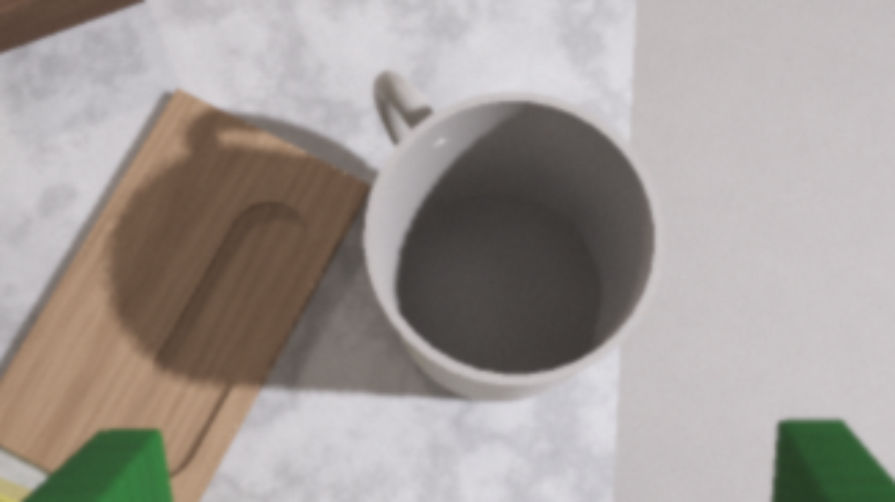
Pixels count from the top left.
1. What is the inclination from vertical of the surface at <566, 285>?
90°
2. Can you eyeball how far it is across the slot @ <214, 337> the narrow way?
3.3 cm
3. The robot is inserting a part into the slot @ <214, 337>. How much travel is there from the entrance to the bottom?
0.4 cm
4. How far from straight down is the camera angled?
12°
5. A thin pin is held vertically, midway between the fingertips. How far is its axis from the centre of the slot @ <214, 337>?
11.3 cm
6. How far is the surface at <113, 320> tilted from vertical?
90°
